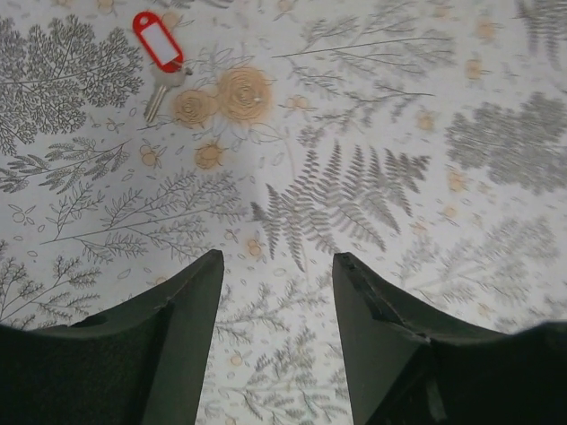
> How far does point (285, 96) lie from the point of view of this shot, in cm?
~27.9 cm
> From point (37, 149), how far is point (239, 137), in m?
~0.151 m
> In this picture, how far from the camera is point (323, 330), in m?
~0.294 m
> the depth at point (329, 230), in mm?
~290 mm
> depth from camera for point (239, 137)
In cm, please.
~27.7 cm
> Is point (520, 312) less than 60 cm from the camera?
yes
